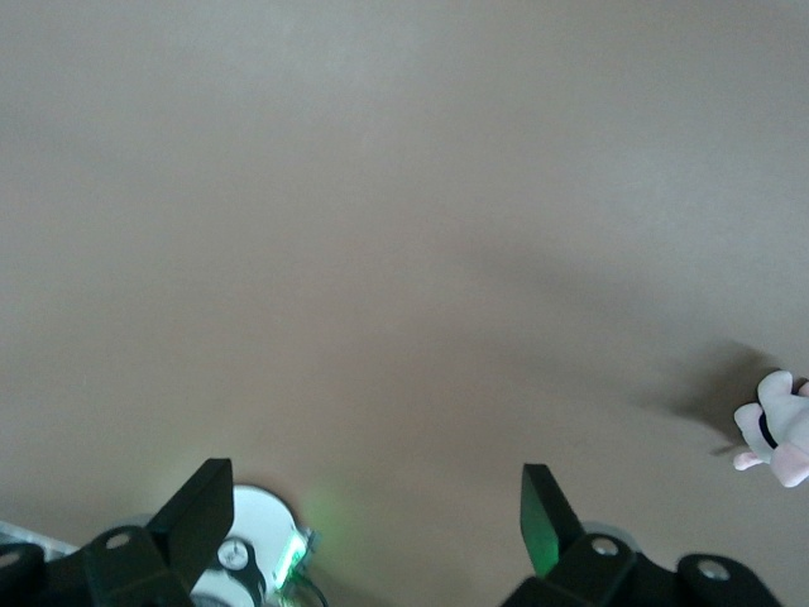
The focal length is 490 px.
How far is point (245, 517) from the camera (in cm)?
70.1
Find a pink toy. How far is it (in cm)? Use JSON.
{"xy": [774, 426], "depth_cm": 57.0}
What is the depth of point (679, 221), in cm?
55.8
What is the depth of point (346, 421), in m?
0.666
